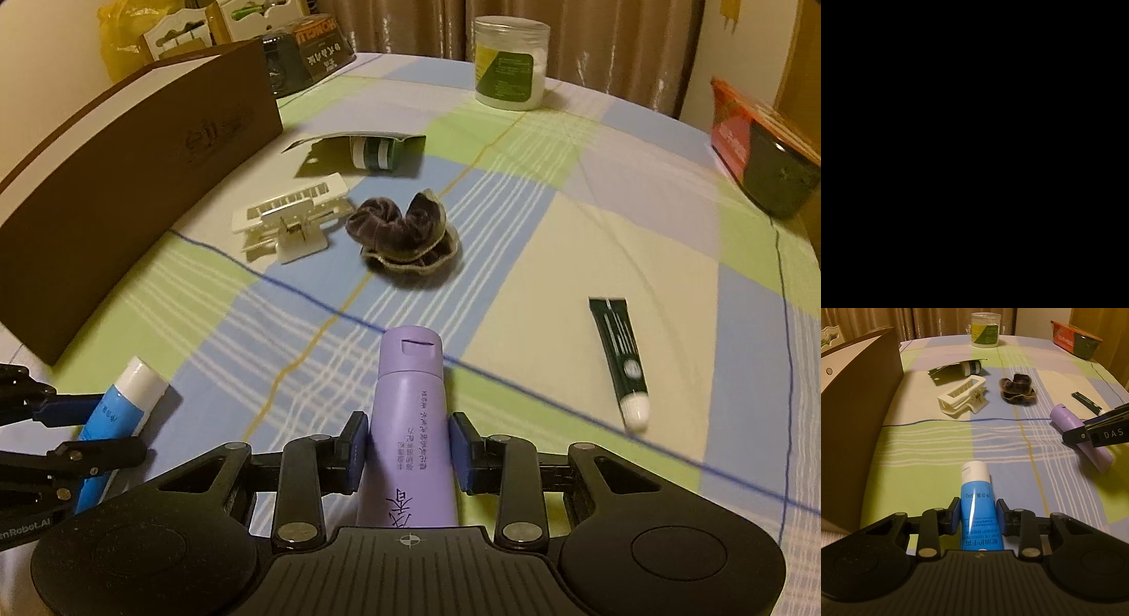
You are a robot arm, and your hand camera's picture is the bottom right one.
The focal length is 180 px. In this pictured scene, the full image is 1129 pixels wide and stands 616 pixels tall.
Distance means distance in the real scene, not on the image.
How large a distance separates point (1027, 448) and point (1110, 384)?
39.1cm

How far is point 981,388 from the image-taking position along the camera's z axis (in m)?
0.274

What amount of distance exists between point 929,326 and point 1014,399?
1.411m

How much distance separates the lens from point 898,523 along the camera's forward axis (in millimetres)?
79

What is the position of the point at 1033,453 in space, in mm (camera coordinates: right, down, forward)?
(73, -11, 215)

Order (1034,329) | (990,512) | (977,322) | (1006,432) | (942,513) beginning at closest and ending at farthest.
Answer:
(942,513)
(990,512)
(1006,432)
(977,322)
(1034,329)

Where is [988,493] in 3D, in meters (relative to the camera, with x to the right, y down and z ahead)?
(0.011, 0.026, 0.144)

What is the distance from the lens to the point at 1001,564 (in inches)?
2.17

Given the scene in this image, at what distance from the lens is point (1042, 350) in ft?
1.434

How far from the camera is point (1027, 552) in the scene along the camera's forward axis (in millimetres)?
61

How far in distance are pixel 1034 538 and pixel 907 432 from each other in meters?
0.221

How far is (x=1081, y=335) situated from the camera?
1.167 ft

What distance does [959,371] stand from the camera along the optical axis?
13.20 inches

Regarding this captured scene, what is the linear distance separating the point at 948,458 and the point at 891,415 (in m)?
0.138

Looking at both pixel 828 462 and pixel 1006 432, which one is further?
pixel 1006 432

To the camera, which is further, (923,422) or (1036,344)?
(1036,344)

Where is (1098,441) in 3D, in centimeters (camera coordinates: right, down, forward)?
(11.7, -1.9, 13.8)

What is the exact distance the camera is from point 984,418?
252 mm

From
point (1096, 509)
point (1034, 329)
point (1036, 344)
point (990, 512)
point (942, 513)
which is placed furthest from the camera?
point (1034, 329)

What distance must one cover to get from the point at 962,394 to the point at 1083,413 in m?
0.216

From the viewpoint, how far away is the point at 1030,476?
19.6 cm

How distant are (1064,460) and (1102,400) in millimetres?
231

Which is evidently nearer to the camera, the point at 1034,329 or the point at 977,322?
the point at 977,322
